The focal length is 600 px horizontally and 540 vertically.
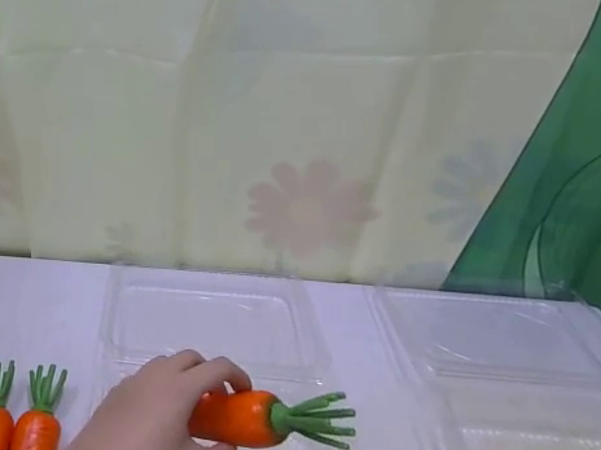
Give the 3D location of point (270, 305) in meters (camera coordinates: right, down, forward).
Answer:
(-0.038, 0.104, 0.762)

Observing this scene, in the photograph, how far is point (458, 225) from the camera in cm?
81.6

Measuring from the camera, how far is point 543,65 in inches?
27.28

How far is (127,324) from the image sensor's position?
0.684 metres

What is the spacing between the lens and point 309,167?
73.2 cm

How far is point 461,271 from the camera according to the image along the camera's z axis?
863mm

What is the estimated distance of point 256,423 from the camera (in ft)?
1.574

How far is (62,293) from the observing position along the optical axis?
0.694 meters

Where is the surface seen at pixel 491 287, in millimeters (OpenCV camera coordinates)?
(212, 77, 868)

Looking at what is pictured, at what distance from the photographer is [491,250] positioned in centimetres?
84.1

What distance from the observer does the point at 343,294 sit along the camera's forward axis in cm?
80.0
